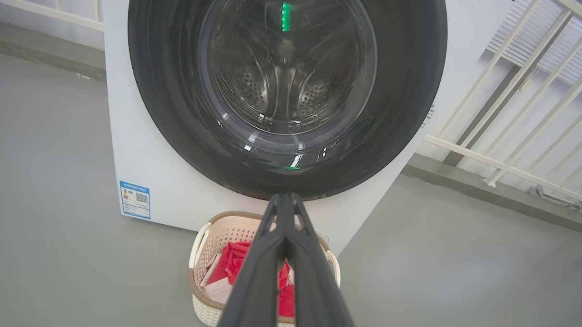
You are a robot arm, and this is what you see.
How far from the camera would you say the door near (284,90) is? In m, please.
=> Around 0.477 metres.
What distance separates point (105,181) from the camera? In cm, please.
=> Around 70.5 centimetres.
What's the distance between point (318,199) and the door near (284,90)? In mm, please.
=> Around 266 millimetres.
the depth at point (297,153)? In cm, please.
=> Around 51.0 centimetres.
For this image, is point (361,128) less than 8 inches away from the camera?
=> No.
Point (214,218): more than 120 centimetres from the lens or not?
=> No.
